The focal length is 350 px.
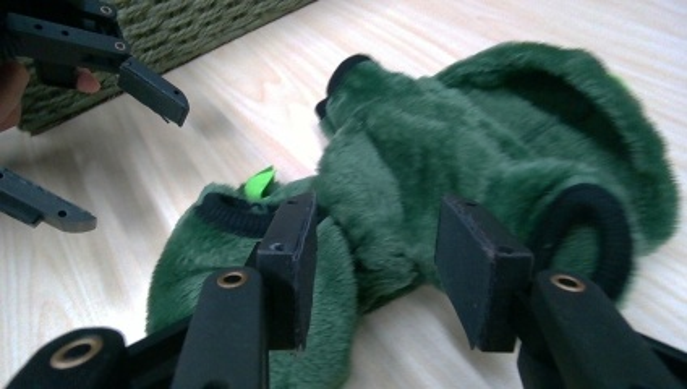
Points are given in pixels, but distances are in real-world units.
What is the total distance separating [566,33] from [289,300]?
295 millimetres

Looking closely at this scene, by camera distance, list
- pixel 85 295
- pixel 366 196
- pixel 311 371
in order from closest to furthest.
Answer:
pixel 311 371 → pixel 366 196 → pixel 85 295

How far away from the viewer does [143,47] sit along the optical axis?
0.275 meters

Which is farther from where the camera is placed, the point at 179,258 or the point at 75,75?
the point at 75,75

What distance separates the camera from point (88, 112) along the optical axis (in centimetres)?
28.3

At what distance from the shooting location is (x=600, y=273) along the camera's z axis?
0.396ft

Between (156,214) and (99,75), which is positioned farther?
(99,75)

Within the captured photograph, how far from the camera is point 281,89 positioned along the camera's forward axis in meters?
0.264

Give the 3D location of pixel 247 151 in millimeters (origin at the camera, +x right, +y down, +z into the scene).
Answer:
(-63, -28, 233)

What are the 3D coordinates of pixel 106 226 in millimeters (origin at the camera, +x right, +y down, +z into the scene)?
(-145, 20, 214)

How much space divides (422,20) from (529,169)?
0.204 metres

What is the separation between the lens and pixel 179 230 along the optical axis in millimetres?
143

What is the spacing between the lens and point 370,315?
0.164 m

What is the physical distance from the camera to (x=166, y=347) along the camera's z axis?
0.061m

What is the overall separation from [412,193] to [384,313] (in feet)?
0.188

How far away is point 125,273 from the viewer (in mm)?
194

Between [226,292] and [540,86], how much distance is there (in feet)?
0.654

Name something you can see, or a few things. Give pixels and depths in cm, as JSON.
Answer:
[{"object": "fleece", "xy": [454, 138], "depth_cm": 15.6}]
